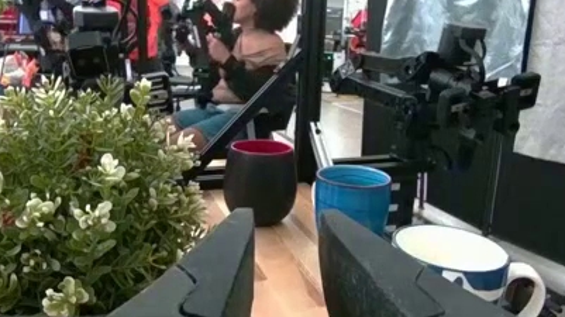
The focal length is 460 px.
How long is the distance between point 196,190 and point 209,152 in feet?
1.66

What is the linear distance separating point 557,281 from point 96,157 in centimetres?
214.4

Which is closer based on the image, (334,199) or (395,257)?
(395,257)

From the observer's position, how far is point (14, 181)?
8.85 inches

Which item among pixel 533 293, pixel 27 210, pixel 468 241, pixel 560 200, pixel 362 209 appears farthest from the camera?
pixel 560 200

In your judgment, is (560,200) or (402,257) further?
(560,200)

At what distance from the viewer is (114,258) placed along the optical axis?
0.23 metres

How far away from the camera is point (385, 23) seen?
2343 millimetres

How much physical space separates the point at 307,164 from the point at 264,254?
1.026 ft

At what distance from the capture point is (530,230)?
204.0cm

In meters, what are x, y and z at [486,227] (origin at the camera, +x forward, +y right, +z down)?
(2.221, 0.959, 0.325)

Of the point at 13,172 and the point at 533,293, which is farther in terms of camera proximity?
the point at 533,293

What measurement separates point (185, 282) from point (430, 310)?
1.37 inches

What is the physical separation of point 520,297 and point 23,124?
1.428 feet

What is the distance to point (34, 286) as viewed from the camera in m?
0.22

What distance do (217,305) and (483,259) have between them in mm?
323

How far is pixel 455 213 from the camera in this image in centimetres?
236.8

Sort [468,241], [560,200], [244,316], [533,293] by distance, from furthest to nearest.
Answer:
[560,200], [533,293], [468,241], [244,316]

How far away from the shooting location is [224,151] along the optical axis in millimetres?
791

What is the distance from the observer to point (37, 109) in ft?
0.76

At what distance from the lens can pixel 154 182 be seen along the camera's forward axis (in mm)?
256

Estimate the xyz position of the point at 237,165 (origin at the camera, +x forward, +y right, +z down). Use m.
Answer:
(0.632, -0.064, 0.010)

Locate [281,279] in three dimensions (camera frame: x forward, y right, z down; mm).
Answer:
(501, -2, 132)
